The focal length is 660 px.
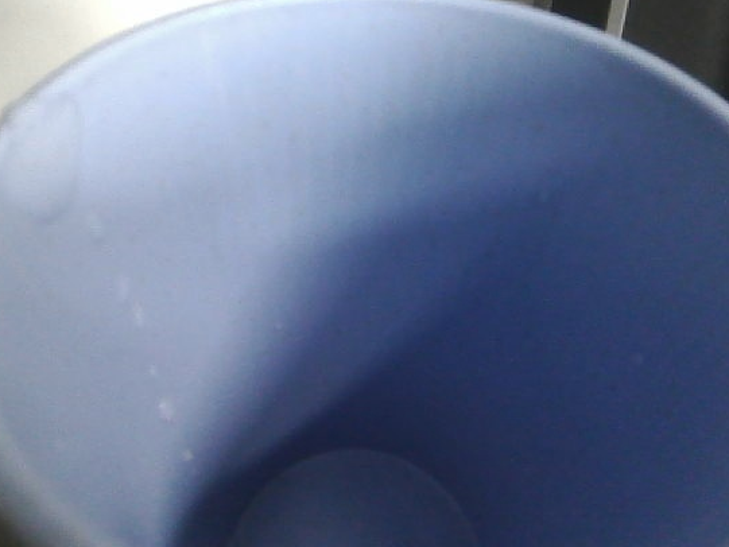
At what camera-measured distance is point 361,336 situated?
12.6 cm

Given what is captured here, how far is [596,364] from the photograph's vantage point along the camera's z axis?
92mm

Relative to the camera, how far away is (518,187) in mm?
99

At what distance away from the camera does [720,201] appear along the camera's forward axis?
0.073 meters

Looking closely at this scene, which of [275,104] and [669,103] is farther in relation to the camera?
[275,104]

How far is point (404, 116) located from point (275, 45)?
2.2 cm

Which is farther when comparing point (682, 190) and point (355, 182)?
point (355, 182)

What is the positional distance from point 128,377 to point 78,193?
26 mm

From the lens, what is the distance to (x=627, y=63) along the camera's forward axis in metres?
0.082

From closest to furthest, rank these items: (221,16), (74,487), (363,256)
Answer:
(74,487) < (221,16) < (363,256)

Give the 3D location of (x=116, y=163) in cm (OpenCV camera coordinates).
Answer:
(-3.2, -1.4, 8.5)

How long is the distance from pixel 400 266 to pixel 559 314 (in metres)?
0.030

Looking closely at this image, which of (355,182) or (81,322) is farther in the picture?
(355,182)

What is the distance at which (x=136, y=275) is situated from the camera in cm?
9.1

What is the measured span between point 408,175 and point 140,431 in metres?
0.055

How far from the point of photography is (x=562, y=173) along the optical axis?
0.093m

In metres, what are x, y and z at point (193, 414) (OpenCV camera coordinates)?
(-0.027, 0.022, 0.105)

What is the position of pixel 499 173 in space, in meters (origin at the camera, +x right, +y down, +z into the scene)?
(0.020, -0.015, 0.100)

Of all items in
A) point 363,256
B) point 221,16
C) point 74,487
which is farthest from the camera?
point 363,256

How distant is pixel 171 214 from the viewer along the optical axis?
0.095 m

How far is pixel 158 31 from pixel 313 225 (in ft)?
0.130

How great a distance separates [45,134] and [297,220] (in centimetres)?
4.4

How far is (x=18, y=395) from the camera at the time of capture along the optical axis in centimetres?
6.0
